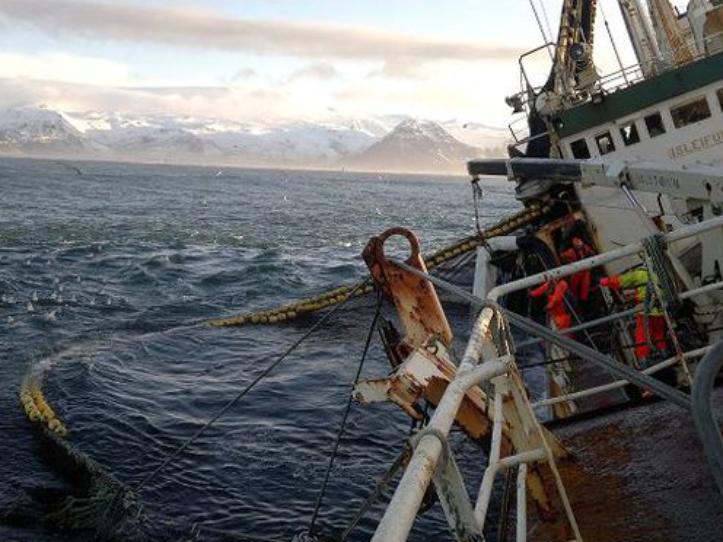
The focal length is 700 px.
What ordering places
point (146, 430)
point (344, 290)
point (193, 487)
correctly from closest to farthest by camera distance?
point (193, 487) < point (146, 430) < point (344, 290)

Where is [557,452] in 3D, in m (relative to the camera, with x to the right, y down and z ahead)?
(1.67, 1.56, 6.10)

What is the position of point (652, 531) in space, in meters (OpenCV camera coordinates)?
(1.87, 1.68, 4.64)

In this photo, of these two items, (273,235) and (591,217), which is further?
(273,235)

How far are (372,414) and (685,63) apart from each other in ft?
40.3

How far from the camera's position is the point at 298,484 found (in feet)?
34.9

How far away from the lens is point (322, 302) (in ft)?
70.1

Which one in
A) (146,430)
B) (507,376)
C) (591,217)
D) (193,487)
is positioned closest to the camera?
(507,376)

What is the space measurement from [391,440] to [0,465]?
651 centimetres

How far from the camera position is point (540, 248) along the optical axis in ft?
44.7

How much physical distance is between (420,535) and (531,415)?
5.27 metres

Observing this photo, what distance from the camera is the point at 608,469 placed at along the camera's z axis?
5.71m

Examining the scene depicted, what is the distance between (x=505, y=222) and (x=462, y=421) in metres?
18.5

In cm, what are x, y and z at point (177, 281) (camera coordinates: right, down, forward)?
(-741, 44, 2746)

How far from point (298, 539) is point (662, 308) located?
529cm

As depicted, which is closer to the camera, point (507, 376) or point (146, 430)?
point (507, 376)

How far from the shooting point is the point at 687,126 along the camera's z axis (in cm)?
1746

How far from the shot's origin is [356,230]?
51319 mm

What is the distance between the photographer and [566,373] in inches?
426

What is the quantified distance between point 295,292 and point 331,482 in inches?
645

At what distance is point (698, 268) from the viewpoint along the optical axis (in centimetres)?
1035

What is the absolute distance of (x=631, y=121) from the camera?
17.8 meters
